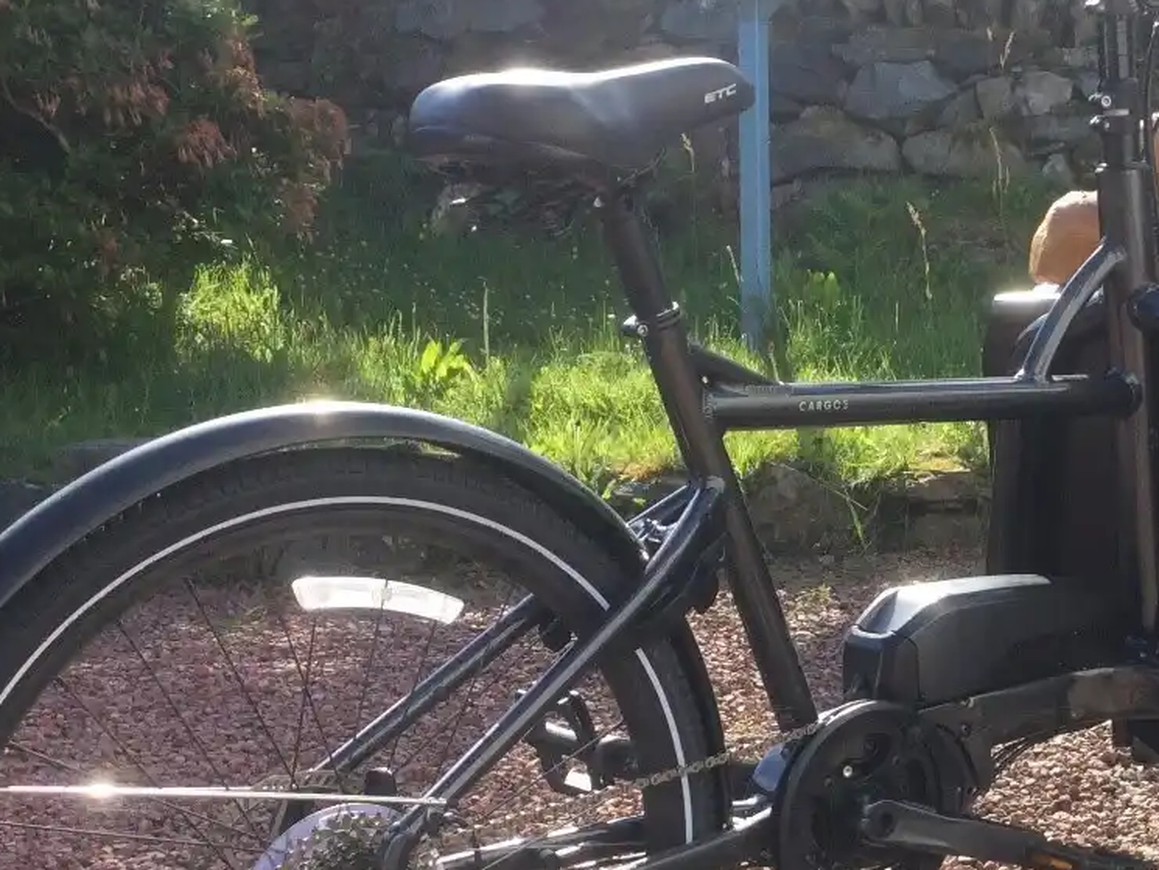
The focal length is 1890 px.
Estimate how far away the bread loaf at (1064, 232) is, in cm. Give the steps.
Endpoints: (1064, 194), (1064, 284)
Real span: about 13.3 cm
Apparent span = 284 - 194 = 90 px
Depth = focal length * real span / apparent span = 1890 * 13.3 / 90 = 279.3 cm
